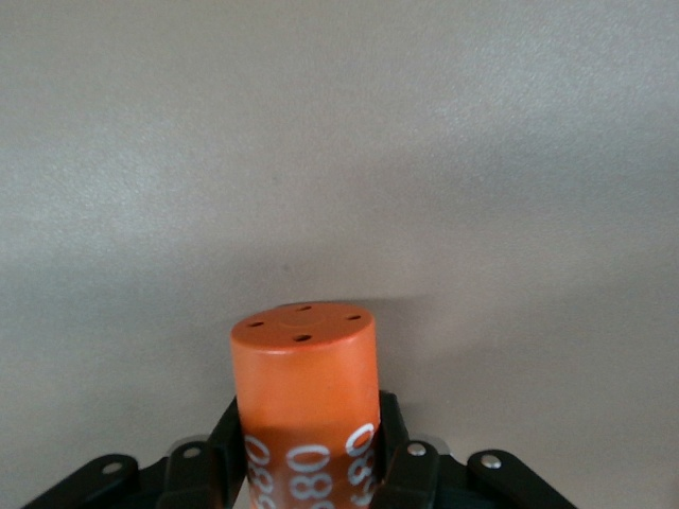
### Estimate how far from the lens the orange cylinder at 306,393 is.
4.5 inches

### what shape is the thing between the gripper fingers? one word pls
Cylinder

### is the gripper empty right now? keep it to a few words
No, it's holding something.

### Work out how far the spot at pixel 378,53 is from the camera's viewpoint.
5.4 inches

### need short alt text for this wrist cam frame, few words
Black gripper holding an orange cylinder

